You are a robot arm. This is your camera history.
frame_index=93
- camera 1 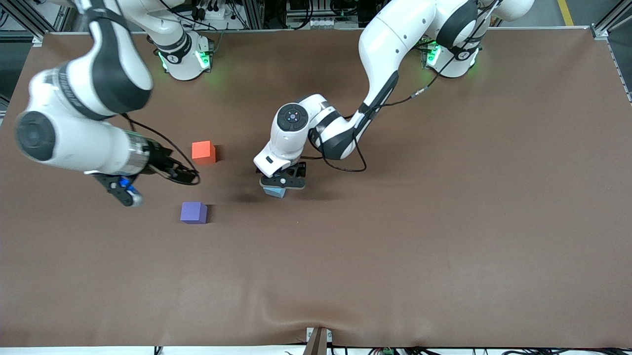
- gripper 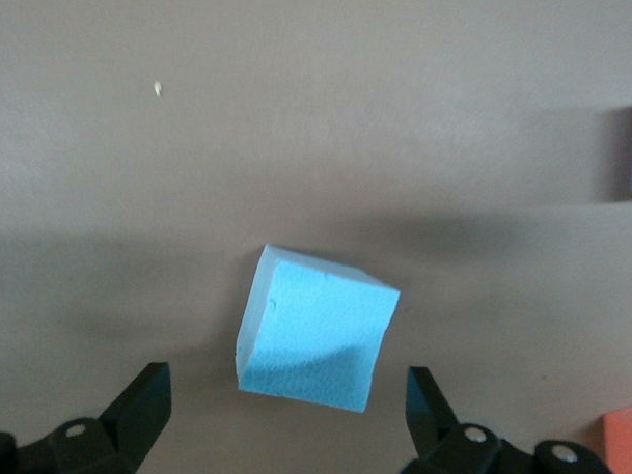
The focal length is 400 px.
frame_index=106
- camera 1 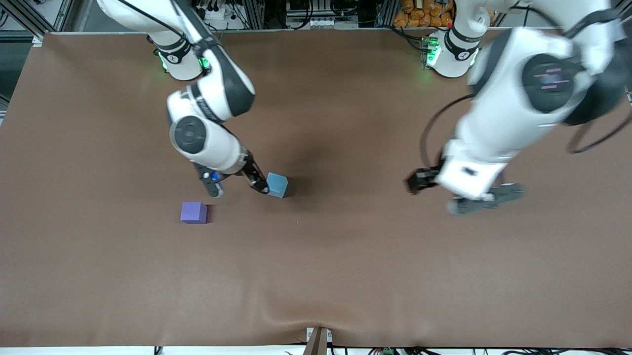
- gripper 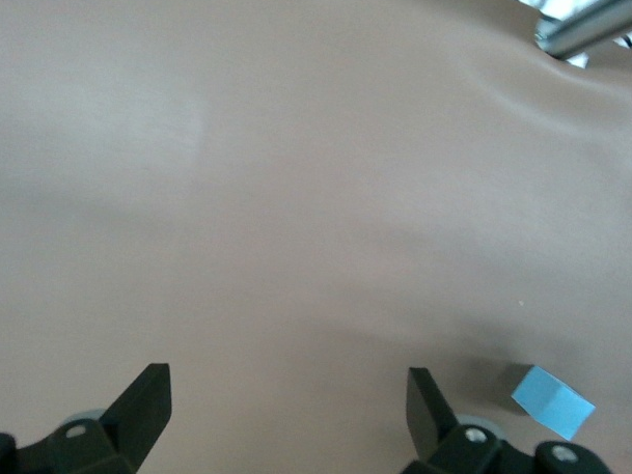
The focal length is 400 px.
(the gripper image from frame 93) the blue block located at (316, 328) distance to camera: 16.1cm.
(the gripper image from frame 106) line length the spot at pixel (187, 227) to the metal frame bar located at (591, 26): 53.5cm.
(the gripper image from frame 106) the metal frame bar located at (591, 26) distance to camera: 44.9cm.
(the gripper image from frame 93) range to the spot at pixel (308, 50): 21.8cm.
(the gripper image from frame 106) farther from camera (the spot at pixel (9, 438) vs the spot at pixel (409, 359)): The spot at pixel (409, 359).
